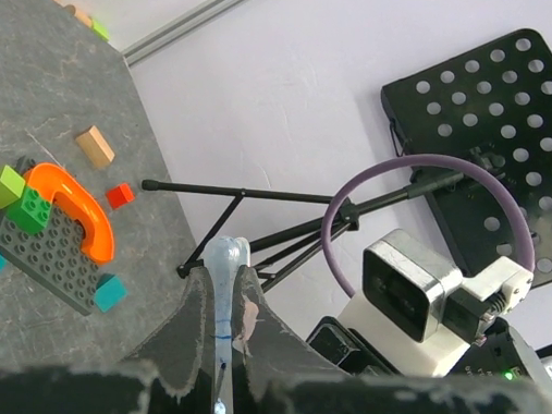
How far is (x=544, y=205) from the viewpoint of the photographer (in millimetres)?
766

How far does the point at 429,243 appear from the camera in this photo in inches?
32.21

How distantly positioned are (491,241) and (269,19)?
22.44 inches

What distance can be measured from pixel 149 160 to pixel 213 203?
14.6cm

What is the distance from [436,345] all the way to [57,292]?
34.6 cm

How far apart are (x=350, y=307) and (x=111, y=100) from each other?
2.117 feet

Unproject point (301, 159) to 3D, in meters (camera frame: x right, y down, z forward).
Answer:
(0.044, -0.087, 0.886)

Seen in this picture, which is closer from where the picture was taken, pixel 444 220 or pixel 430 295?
pixel 430 295

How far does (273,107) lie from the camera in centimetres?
90.8

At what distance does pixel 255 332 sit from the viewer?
9.2 cm

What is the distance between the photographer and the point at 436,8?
867 mm

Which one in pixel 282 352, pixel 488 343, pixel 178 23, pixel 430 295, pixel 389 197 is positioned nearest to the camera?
pixel 282 352

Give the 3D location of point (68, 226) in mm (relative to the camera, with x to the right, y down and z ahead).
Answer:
(-221, 20, 479)

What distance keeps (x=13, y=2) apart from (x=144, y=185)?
0.30 metres

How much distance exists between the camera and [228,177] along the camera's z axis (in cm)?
90.9

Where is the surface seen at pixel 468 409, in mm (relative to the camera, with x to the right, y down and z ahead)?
(13, 14, 33)

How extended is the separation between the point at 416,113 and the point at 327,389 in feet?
2.77

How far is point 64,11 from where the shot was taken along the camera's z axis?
0.74 m

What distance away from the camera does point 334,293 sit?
83.8 cm

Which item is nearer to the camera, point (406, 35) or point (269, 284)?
point (269, 284)

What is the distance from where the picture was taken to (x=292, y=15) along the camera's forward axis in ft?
3.02

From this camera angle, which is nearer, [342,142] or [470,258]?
[470,258]

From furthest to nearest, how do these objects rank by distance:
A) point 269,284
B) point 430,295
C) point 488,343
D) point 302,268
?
point 302,268 → point 269,284 → point 488,343 → point 430,295
